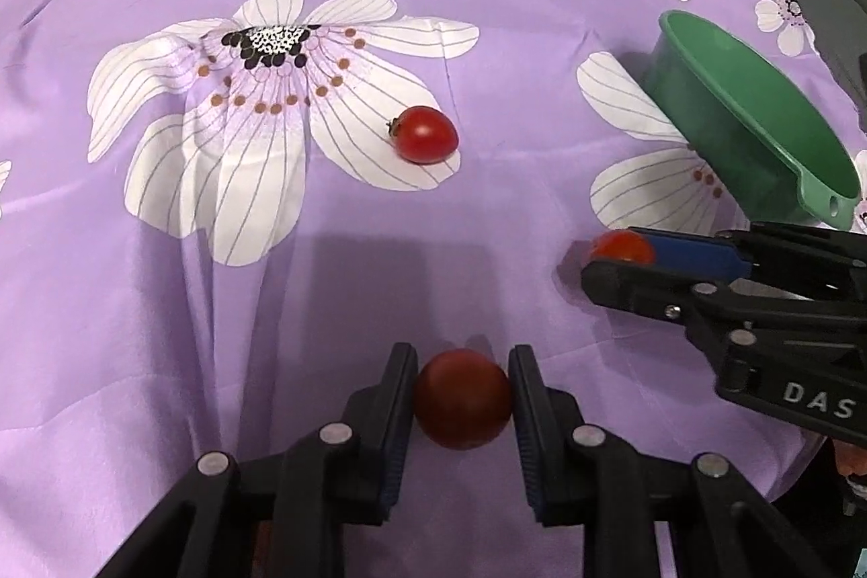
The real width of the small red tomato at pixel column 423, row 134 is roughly 2.9 centimetres.
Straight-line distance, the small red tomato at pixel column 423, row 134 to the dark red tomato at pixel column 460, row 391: 12.2 centimetres.
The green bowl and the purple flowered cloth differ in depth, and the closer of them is the purple flowered cloth.
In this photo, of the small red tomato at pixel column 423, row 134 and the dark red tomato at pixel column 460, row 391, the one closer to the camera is the dark red tomato.
